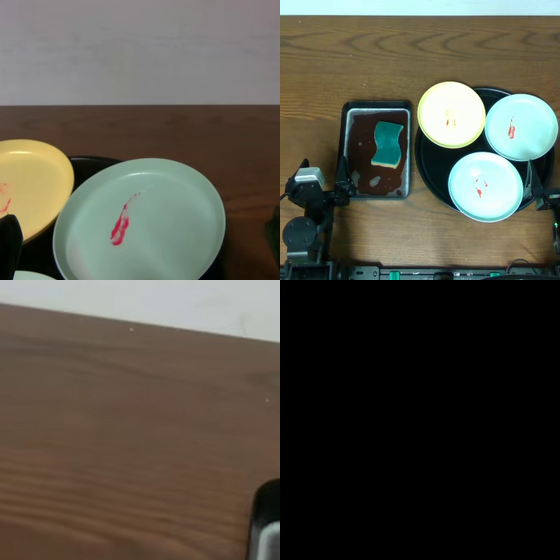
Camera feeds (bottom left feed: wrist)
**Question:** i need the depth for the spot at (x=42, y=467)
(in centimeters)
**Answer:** around 40.3 centimeters

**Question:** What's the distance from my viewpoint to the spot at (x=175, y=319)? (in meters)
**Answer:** around 0.621 meters

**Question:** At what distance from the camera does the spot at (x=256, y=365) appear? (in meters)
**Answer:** around 0.547 meters

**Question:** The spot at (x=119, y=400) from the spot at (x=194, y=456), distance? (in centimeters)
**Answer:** around 10.5 centimeters

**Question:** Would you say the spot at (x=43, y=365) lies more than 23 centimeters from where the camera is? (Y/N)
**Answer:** Y

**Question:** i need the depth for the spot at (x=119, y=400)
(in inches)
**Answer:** around 19.0 inches

